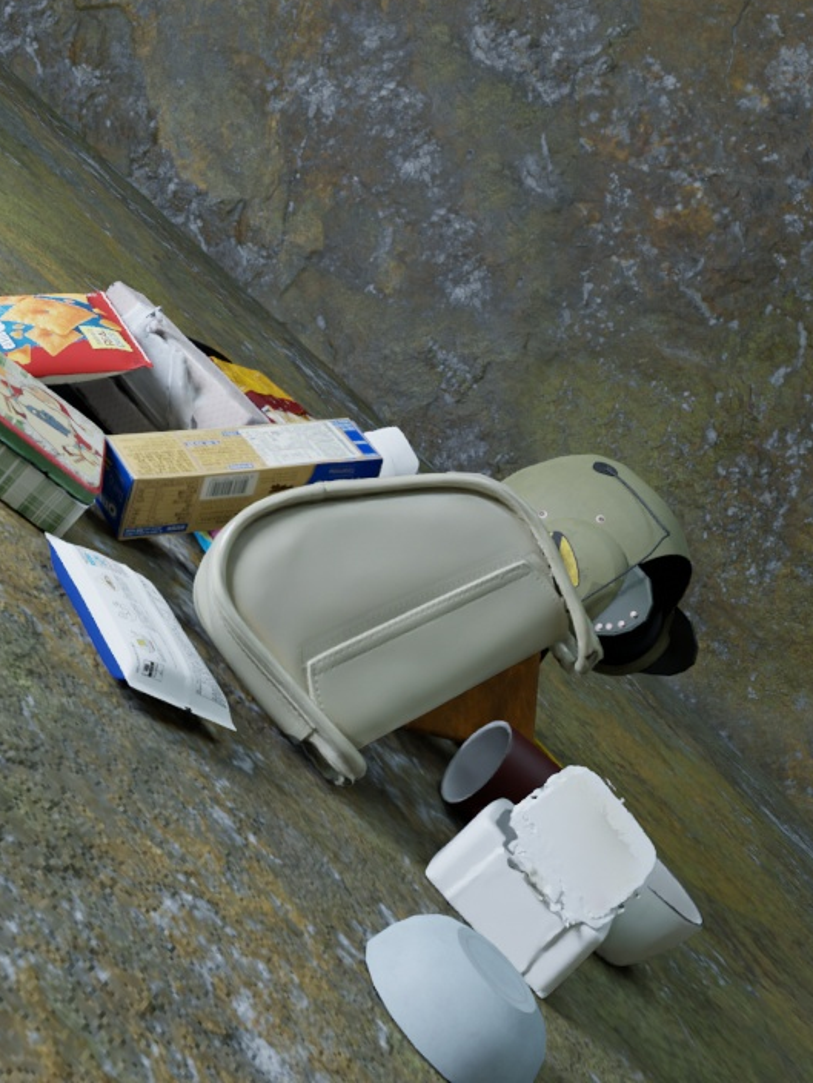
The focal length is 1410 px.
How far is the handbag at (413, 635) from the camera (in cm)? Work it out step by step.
Endpoints: (235, 674), (545, 524)
Real size ≈ 22.4 cm
Size in pixels = √((545 - 235)² + (674 - 524)²) = 344 px
Distance from the camera = focal length · real size / size in pixels = 1410 · 22.4 / 344 = 91.8 cm
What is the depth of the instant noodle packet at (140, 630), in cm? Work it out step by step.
Endpoints: (47, 535), (233, 728)
Real size ≈ 15.2 cm
Size in pixels = √((233 - 47)² + (728 - 535)²) = 268 px
Distance from the camera = focal length · real size / size in pixels = 1410 · 15.2 / 268 = 80.0 cm
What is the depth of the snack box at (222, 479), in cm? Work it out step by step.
Endpoints: (102, 488), (382, 468)
Real size ≈ 19.9 cm
Size in pixels = √((382 - 102)² + (488 - 468)²) = 281 px
Distance from the camera = focal length · real size / size in pixels = 1410 · 19.9 / 281 = 99.9 cm
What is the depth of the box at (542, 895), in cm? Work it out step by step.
Endpoints: (480, 934), (620, 799)
Real size ≈ 12.1 cm
Size in pixels = √((620 - 480)² + (934 - 799)²) = 194 px
Distance from the camera = focal length · real size / size in pixels = 1410 · 12.1 / 194 = 87.9 cm
